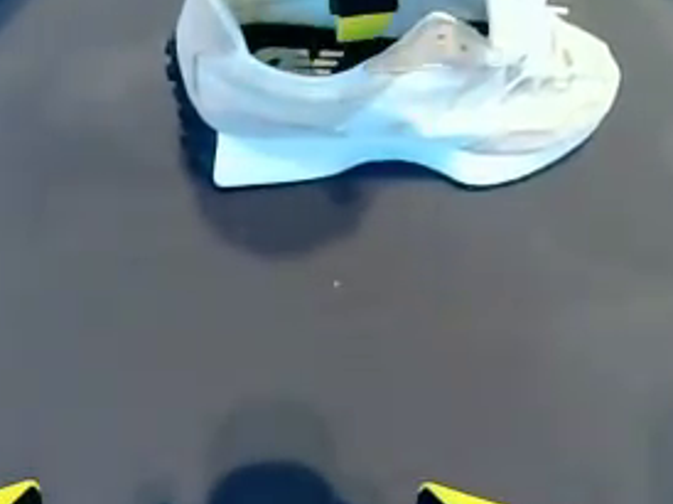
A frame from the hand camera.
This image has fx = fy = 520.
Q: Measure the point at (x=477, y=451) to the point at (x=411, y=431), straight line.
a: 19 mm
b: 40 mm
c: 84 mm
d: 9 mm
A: b
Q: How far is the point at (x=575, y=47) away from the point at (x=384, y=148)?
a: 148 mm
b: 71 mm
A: a
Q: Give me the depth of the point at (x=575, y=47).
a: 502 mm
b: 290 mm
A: b
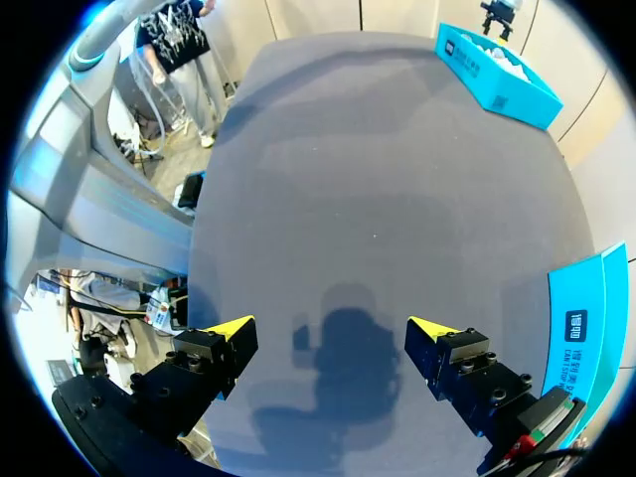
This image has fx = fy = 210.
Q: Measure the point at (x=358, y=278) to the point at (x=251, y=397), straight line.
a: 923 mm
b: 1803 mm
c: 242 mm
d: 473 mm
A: c
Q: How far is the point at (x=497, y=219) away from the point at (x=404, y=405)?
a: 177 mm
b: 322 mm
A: b
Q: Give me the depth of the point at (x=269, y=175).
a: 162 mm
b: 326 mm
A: b
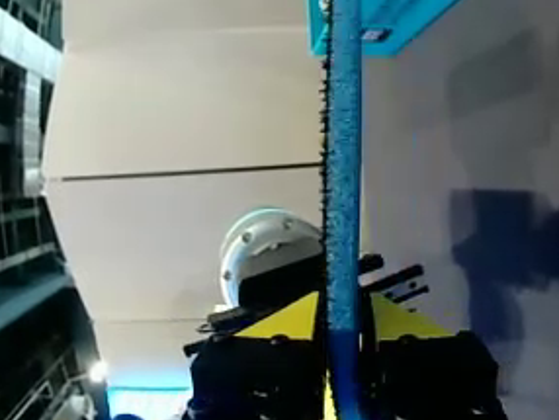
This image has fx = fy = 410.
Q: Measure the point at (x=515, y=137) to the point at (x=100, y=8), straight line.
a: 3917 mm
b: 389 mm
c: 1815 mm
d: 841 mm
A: c
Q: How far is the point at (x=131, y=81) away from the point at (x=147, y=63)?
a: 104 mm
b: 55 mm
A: a
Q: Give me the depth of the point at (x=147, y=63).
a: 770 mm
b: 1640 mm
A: b
